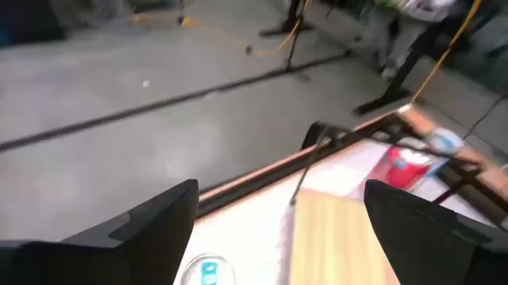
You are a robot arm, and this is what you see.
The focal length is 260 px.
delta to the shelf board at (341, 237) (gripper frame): 113 mm to the right, then 197 mm down, then 207 mm forward
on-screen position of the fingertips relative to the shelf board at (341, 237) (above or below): above
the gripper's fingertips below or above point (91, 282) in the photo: above
